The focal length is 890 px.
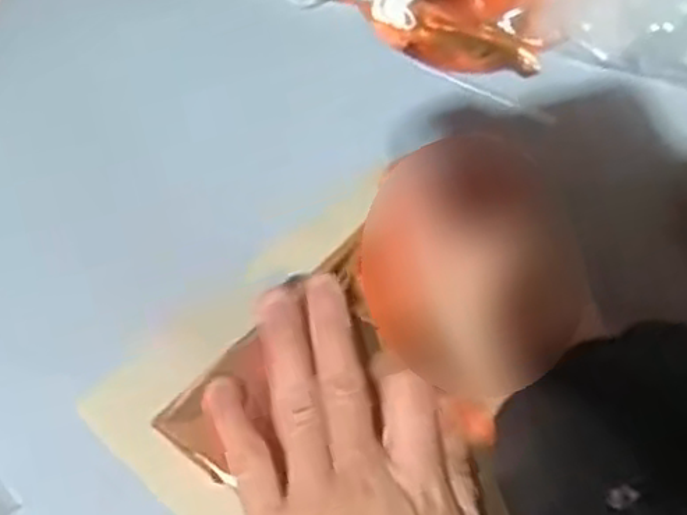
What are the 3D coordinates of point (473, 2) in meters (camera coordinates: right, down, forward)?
(0.072, -0.143, 0.507)

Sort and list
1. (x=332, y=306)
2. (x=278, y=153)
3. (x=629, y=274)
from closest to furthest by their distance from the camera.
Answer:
1. (x=332, y=306)
2. (x=629, y=274)
3. (x=278, y=153)

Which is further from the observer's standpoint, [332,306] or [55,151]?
[55,151]

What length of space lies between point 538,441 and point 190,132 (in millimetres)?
235

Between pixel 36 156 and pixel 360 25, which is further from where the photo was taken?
pixel 360 25

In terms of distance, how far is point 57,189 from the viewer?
434 mm

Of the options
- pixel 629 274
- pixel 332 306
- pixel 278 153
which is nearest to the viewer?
pixel 332 306

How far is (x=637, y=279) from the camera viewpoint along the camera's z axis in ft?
1.340

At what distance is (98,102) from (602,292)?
10.50 inches

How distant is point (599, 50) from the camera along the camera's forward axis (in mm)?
478

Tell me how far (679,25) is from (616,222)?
0.361ft

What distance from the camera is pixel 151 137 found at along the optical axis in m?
0.461

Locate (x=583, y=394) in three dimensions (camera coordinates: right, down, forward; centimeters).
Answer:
(9.4, 5.4, 35.9)

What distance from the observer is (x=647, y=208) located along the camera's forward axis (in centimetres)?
42.8

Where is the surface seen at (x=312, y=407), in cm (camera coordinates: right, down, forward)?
(-1.2, 5.7, 33.7)

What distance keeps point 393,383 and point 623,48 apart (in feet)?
0.793

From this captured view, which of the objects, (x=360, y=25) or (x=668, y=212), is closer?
(x=668, y=212)

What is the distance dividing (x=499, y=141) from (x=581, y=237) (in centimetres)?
6.6

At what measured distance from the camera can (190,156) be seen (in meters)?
0.461

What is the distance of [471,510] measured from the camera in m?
0.330

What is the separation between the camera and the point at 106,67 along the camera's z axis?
0.466 metres

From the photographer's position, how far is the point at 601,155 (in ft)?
1.471

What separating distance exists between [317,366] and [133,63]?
21.5 cm
